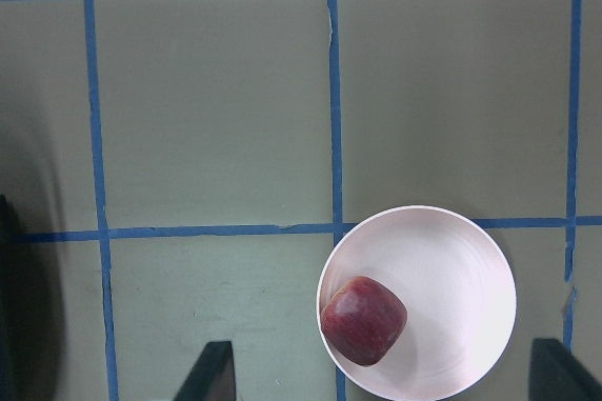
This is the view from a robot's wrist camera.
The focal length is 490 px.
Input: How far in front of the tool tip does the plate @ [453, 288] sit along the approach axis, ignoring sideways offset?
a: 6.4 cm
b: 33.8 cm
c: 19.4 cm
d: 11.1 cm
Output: b
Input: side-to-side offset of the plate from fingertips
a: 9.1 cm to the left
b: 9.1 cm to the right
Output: b
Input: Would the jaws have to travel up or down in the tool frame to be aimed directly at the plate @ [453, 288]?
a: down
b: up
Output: a
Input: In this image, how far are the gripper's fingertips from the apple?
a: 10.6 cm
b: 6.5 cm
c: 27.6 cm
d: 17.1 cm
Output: c
